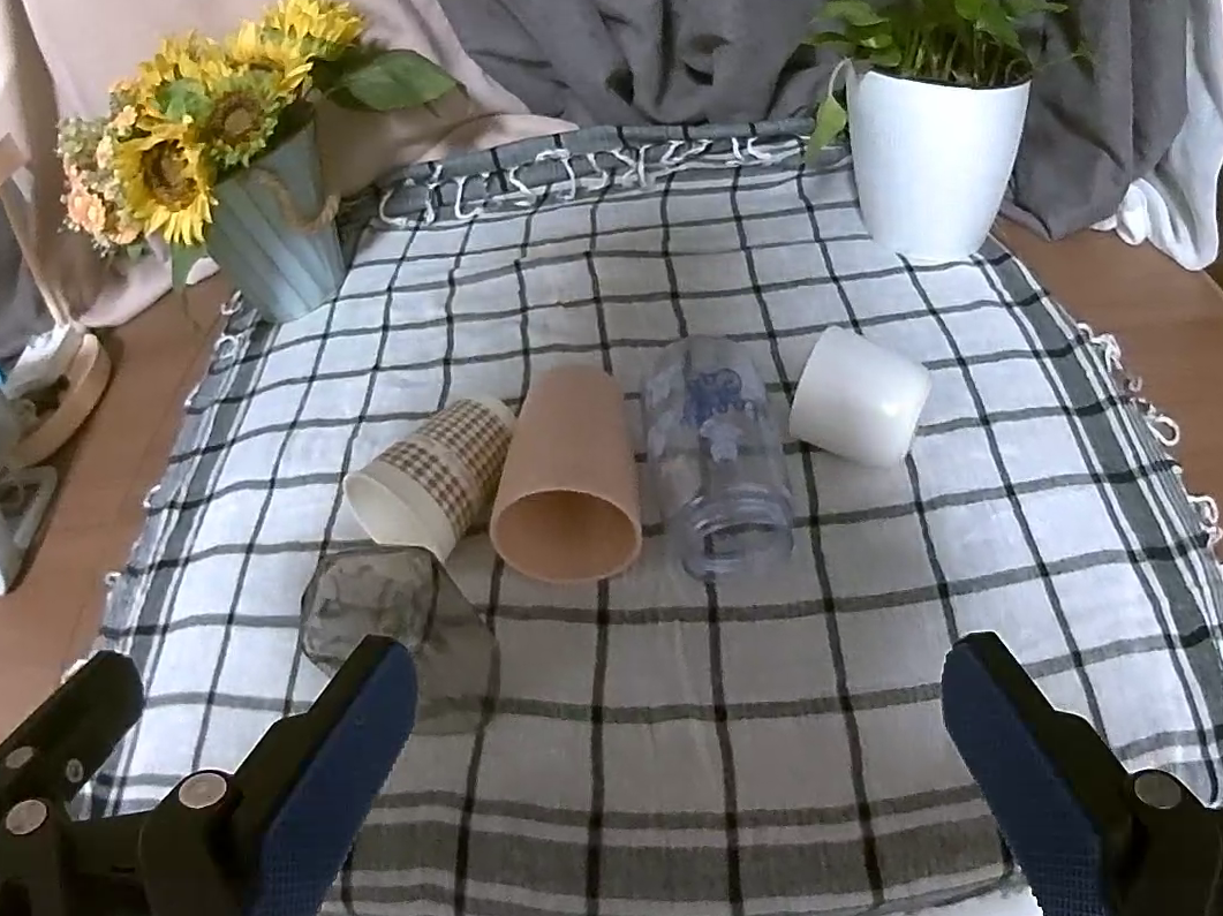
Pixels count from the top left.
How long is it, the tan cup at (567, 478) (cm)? 12.0 cm
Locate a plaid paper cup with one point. (429, 475)
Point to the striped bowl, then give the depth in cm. Striped bowl not found
